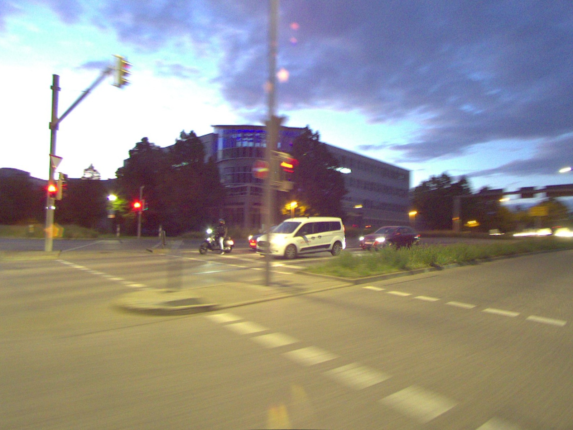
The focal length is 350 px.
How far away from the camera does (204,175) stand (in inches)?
1622

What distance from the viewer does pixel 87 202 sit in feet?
184

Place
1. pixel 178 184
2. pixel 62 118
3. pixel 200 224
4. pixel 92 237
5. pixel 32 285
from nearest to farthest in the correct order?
pixel 32 285
pixel 62 118
pixel 92 237
pixel 178 184
pixel 200 224

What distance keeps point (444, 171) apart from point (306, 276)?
77251mm

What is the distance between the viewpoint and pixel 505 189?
5403 cm

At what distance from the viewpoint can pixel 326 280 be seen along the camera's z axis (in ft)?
30.4

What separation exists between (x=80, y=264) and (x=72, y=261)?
116cm

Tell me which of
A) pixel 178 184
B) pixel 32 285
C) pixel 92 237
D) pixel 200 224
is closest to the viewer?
pixel 32 285

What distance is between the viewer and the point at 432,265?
12.2m

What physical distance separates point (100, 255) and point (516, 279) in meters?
16.0

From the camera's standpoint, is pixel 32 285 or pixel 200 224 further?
pixel 200 224

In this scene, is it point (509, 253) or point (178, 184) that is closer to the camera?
point (509, 253)

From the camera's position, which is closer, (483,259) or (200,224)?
(483,259)

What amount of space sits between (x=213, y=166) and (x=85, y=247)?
2219cm

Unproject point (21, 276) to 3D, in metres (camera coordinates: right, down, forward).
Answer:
(-7.31, 1.62, 9.78)

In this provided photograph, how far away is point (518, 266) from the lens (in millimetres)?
13632

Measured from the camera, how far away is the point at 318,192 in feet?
130

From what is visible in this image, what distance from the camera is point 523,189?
170 ft

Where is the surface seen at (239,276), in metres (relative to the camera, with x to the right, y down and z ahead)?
(-1.35, 1.67, 10.02)

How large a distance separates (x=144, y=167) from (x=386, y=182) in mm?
52398

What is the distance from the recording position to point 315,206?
40.7m

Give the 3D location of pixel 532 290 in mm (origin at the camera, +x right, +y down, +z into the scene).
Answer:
(5917, 1753, 8406)

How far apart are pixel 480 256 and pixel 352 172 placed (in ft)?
176
